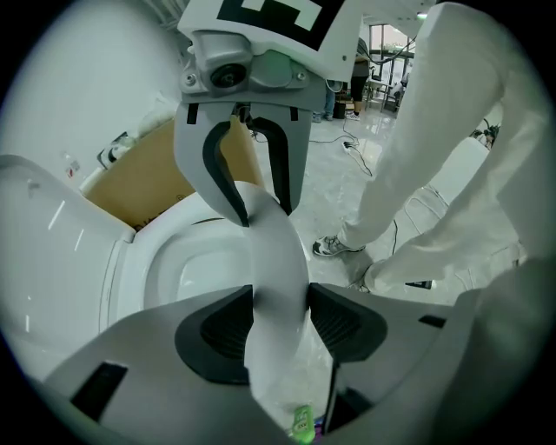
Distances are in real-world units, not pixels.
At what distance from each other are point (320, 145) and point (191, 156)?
5.037ft

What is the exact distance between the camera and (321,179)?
956 millimetres

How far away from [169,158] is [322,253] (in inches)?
27.72

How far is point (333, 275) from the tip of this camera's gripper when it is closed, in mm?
624

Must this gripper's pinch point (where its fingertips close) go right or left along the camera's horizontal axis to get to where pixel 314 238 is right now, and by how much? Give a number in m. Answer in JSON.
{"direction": "right", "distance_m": 0.173}

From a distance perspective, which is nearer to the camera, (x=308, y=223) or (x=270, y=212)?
(x=270, y=212)

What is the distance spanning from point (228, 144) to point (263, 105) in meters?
0.245

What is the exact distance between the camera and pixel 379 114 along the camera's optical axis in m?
1.975

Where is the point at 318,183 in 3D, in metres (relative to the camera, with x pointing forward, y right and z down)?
(0.931, 0.280, -0.278)

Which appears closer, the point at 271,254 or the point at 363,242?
the point at 271,254

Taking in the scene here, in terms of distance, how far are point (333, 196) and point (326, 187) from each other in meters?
0.102

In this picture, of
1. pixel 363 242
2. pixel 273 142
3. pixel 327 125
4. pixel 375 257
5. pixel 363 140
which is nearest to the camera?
pixel 273 142

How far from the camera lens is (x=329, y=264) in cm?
65.9

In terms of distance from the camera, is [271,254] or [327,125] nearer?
[271,254]

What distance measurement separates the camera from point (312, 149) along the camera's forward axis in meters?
1.237

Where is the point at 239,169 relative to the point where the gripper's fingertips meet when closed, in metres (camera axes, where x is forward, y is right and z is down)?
(0.219, -0.117, -0.193)

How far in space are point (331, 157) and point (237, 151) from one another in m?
1.121

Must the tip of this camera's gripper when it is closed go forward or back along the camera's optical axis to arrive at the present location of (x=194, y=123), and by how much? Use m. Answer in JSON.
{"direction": "back", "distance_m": 0.043}

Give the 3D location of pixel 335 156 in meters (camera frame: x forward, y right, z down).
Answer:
(1.148, 0.535, -0.627)

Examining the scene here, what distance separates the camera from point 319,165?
106.6cm

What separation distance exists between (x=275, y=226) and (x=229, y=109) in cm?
9.6

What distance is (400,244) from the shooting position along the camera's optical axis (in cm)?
64.9

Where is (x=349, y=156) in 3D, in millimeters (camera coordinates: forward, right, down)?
(1144, 686, -643)

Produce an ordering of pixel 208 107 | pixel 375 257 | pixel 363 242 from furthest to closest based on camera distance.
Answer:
pixel 375 257, pixel 363 242, pixel 208 107

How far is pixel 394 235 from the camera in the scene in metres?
0.692

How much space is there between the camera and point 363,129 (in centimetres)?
160.4

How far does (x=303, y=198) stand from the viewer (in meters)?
0.855
